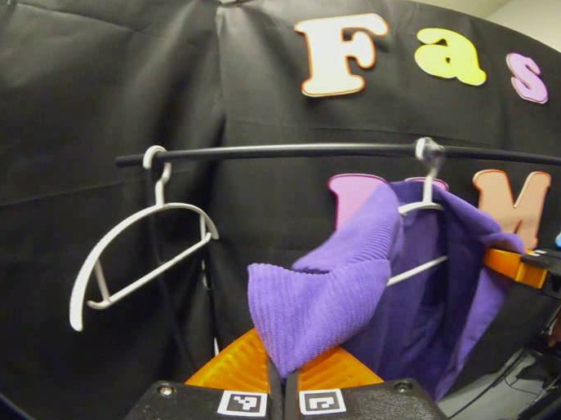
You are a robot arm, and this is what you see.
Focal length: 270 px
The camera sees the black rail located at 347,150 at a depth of 11.2 in.
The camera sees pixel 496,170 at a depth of 20.6 in.
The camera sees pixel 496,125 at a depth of 20.1 in.
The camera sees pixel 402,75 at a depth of 22.1 in.
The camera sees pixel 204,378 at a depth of 3.1 in.
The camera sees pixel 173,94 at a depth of 19.5 in.
